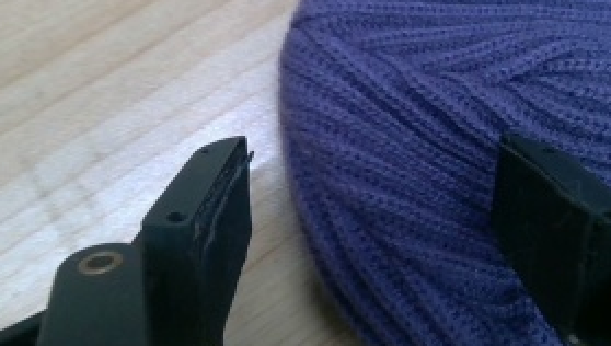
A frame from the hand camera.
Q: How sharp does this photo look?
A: Slightly soft and grainy
Q: I want to know how far pixel (526, 235) is from the camera. Reply in plain English.
A: Roughly 3.3 in.
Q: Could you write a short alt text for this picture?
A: A ribbed purple-blue knit item lies on a light wooden surface between two dark gripper fingers.
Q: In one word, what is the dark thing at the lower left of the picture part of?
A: Gripper
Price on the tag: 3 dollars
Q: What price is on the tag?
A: The price on the tag is 3 dollars.
